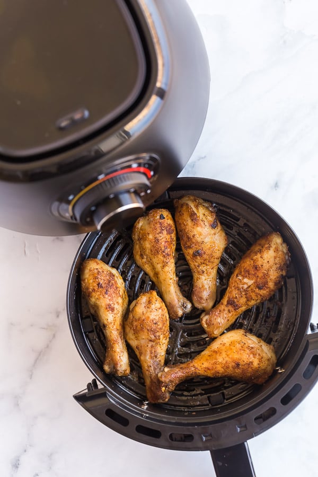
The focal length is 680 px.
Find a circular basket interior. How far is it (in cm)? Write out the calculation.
Position in the image: (188, 328)
Edges: (97, 377), (294, 235)
Apparent span = sqrt((294 - 97)^2 + (377 - 235)^2) = 243 px
Physical span ≈ 22.6 cm
Distance = focal length * physical span / apparent span = 680 * 22.6 / 243 = 63.2 cm
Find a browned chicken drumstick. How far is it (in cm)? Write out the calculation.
Position in the image: (108, 310)
Edges: (95, 258), (122, 375)
Apparent span = sqrt((122 - 95)^2 + (375 - 258)^2) = 120 px
Physical span ≈ 10.9 cm
Distance = focal length * physical span / apparent span = 680 * 10.9 / 120 = 61.8 cm
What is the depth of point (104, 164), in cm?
46.6
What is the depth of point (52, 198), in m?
0.483
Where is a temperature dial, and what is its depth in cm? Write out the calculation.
Position in the image: (112, 201)
Edges: (74, 218), (149, 183)
Apparent span = sqrt((149 - 74)^2 + (218 - 183)^2) = 83 px
Physical span ≈ 5.9 cm
Distance = focal length * physical span / apparent span = 680 * 5.9 / 83 = 48.3 cm
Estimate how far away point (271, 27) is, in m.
0.668
